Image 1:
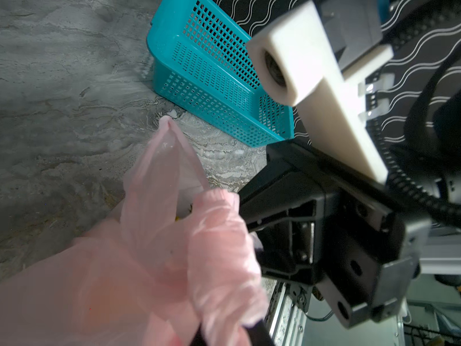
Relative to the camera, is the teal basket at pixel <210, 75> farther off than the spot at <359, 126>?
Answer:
yes
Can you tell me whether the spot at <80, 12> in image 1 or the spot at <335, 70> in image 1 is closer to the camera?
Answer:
the spot at <335, 70> in image 1
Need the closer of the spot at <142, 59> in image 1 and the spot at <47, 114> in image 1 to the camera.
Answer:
the spot at <47, 114> in image 1
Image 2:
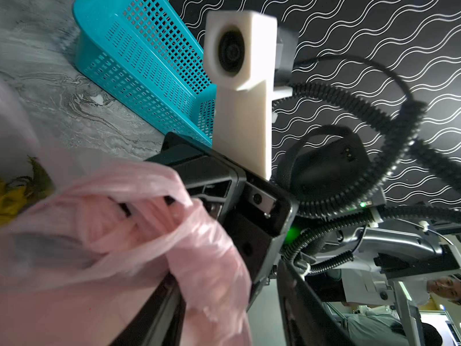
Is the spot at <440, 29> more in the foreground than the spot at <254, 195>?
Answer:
no
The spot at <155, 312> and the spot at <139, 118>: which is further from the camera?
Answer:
the spot at <139, 118>
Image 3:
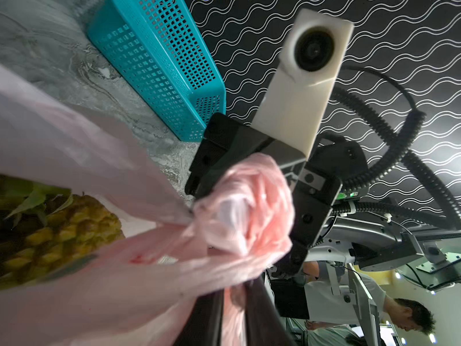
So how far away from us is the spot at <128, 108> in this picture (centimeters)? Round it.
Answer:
approx. 37 centimeters
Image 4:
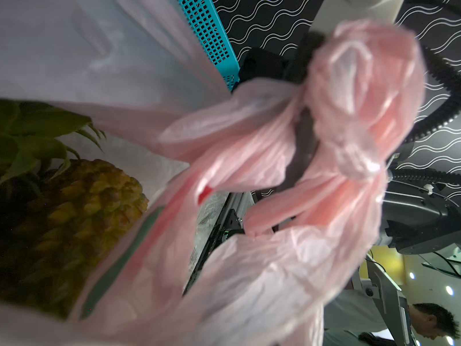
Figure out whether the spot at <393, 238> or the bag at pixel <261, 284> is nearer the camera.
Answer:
the bag at pixel <261, 284>
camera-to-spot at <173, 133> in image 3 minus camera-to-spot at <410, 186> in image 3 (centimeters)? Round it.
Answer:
approx. -12 centimeters
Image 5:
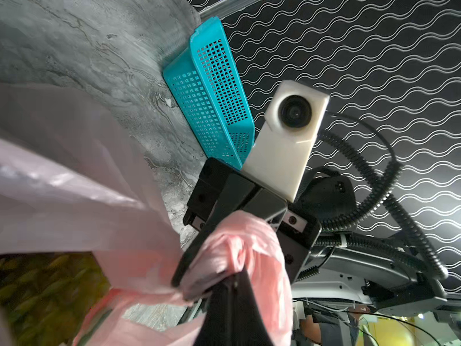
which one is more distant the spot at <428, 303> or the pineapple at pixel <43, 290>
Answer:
the spot at <428, 303>
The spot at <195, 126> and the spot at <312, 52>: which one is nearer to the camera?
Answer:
the spot at <195, 126>
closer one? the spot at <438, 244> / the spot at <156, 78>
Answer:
the spot at <156, 78>
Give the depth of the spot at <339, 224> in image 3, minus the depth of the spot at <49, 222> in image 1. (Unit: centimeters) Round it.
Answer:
6 centimeters
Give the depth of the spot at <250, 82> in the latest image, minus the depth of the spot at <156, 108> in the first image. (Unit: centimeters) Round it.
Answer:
31 centimeters
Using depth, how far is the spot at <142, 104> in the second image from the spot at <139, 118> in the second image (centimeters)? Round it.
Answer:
approx. 5 centimeters
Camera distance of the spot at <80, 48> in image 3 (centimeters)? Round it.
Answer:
approx. 30 centimeters
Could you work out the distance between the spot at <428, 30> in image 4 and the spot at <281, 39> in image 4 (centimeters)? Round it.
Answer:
approx. 34 centimeters
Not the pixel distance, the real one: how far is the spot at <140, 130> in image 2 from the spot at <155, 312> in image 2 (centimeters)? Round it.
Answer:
approx. 39 centimeters
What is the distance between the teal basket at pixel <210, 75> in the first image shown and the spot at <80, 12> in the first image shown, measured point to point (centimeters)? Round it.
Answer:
approx. 27 centimeters
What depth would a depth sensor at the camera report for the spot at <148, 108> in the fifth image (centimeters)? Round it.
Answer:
approx. 37 centimeters
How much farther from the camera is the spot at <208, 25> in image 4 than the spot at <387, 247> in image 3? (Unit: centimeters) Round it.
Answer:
16 centimeters
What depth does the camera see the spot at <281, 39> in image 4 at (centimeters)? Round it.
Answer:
approx. 53 centimeters
